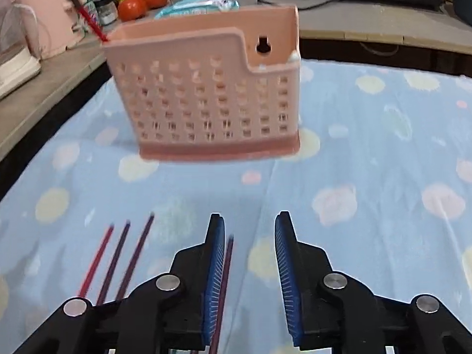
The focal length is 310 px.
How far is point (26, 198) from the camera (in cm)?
31.3
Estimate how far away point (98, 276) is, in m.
0.235
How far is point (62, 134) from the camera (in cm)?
40.4
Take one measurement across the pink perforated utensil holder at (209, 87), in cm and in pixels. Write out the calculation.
Actual size ≈ 15.5 cm
Opposite edges: (198, 14), (207, 160)
Size in pixels = √((207 - 198)² + (160 - 14)²) = 146 px
